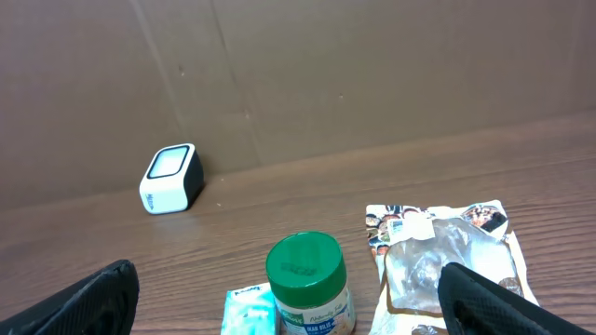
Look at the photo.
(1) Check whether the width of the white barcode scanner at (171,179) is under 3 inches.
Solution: No
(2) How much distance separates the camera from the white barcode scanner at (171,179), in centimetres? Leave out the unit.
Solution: 53.5
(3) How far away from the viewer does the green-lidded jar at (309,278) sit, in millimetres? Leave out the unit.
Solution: 226
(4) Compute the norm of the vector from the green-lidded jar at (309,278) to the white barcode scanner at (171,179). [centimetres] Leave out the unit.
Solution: 39.0
